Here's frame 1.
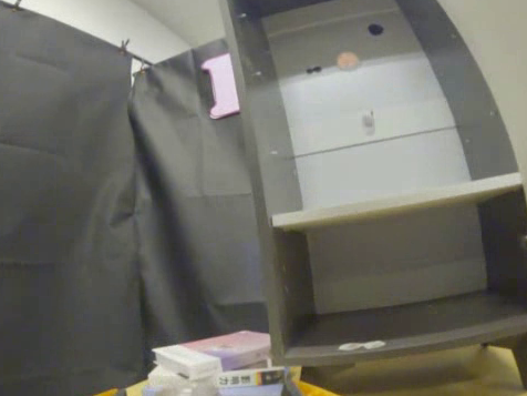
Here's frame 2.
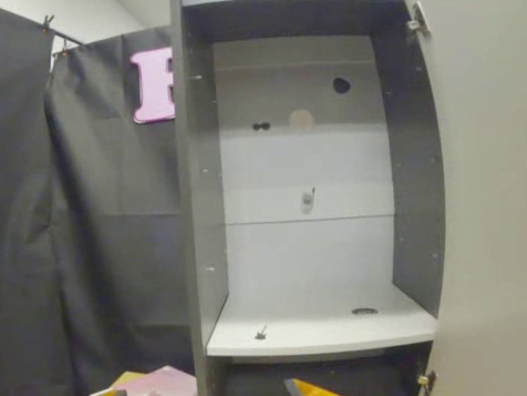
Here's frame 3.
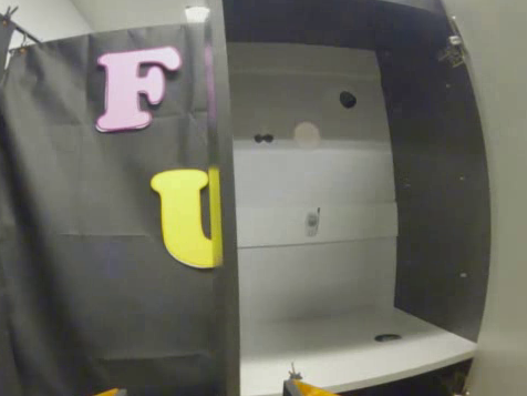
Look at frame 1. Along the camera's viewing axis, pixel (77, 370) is 0.84 metres out.
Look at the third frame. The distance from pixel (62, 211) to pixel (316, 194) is 0.79 metres.
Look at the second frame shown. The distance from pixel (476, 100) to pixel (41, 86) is 1.38 metres.
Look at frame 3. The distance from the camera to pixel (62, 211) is 1.00 metres.
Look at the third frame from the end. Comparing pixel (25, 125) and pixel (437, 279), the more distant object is pixel (25, 125).
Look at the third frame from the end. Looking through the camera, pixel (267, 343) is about 0.63 metres away.
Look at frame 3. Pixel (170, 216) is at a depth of 1.07 metres.
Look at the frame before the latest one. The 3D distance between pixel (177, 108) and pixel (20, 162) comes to 0.88 metres.
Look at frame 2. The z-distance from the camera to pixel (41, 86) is 1.10 metres.
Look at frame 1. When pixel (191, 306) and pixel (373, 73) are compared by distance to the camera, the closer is pixel (373, 73).
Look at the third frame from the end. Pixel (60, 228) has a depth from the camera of 0.96 metres.
